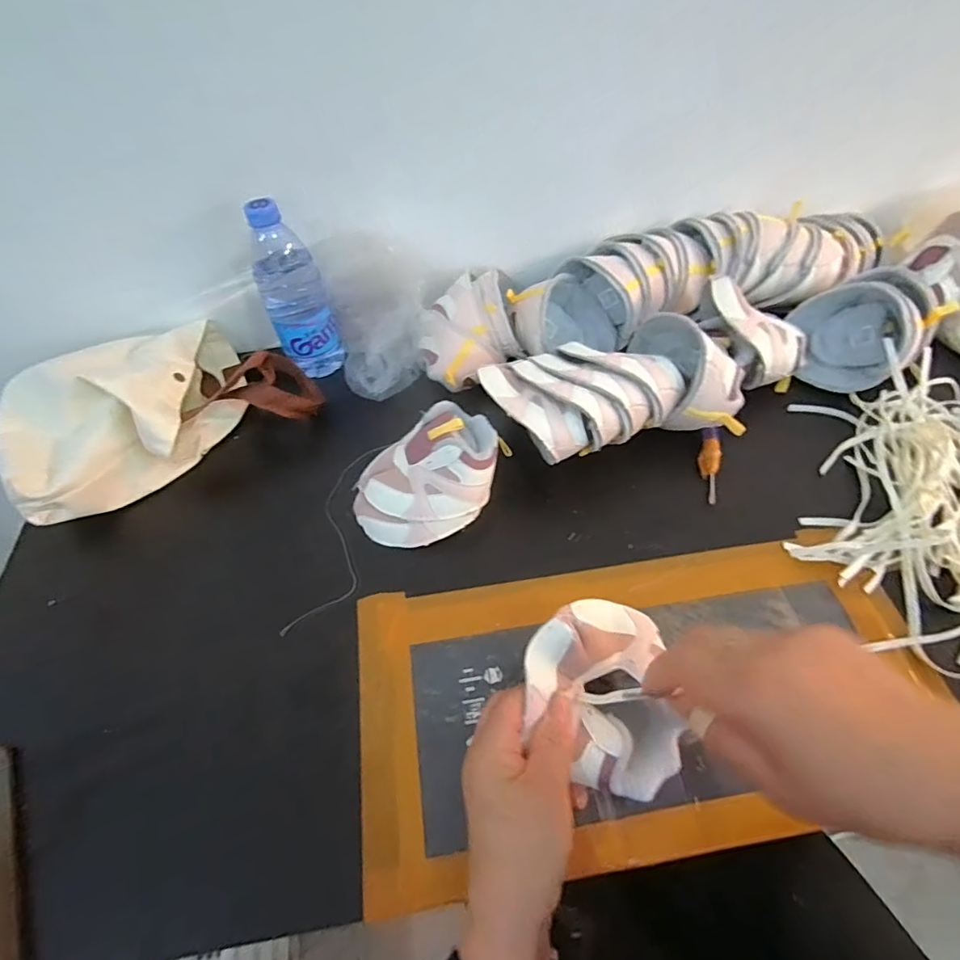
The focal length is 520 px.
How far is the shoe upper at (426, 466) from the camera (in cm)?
48.2
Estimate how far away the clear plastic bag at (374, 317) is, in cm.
58.6
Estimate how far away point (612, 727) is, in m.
0.327
